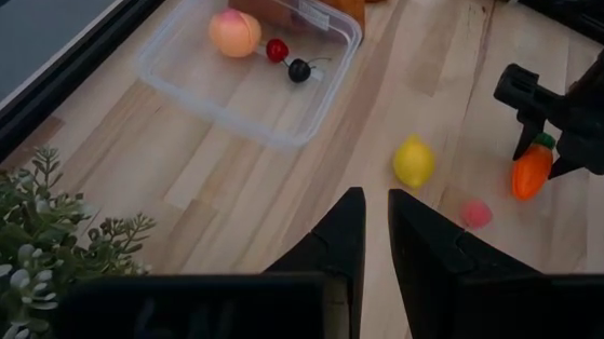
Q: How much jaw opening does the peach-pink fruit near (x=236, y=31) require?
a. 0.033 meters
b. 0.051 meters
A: b
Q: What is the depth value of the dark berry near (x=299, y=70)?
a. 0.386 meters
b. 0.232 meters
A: a
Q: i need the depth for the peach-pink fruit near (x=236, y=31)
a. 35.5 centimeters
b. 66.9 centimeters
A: a
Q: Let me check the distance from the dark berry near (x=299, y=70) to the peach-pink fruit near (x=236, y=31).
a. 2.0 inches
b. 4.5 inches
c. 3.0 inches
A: c
